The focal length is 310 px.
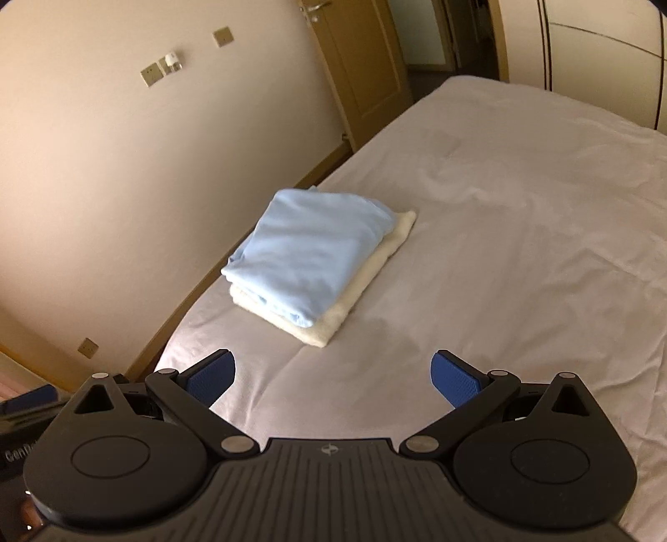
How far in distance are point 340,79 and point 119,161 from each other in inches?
43.40

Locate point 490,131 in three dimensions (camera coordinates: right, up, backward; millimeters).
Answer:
(409, 403, -668)

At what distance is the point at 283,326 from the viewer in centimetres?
50.0

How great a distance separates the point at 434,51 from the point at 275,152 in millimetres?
1782

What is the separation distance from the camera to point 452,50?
1.867 metres

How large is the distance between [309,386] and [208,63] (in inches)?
48.18

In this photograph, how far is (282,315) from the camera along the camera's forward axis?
0.490 meters

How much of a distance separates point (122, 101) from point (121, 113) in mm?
48

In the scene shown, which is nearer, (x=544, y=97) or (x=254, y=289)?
(x=254, y=289)

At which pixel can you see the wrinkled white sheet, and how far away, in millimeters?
(521, 250), 464 millimeters

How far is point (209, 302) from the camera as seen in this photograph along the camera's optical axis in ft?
1.863

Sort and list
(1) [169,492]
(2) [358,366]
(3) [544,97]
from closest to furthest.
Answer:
(1) [169,492] < (2) [358,366] < (3) [544,97]

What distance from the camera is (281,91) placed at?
3.978 feet

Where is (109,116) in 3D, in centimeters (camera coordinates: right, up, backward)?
(-79.9, 59.3, -74.8)

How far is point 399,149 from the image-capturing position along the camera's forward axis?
71.1cm

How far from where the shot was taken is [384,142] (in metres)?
0.748

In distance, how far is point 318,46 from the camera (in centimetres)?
113.4

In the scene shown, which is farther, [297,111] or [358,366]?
[297,111]
